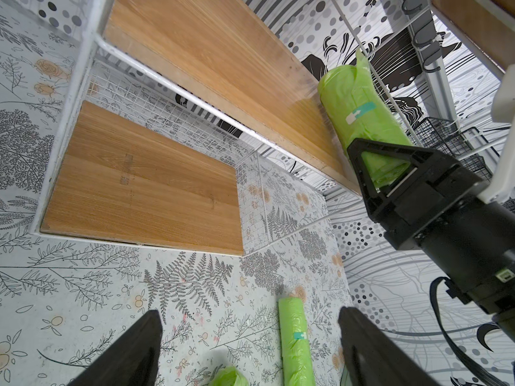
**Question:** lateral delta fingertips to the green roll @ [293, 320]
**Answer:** It comes to 8.4 cm to the right.

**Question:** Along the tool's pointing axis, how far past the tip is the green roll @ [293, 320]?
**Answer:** Roughly 20.1 cm.

